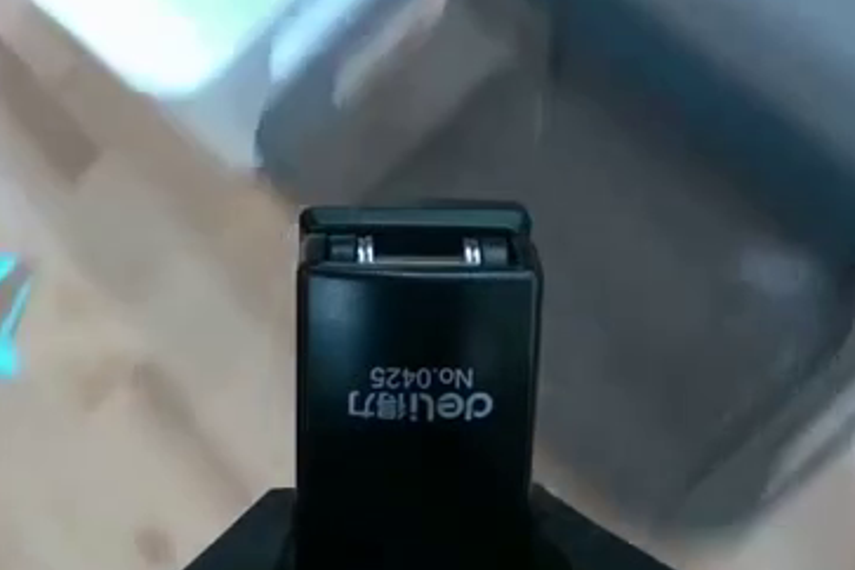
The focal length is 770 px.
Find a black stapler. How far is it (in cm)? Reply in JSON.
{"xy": [415, 451], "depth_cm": 8.7}
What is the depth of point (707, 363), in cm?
28.6
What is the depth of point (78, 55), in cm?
38.0
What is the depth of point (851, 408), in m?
0.272
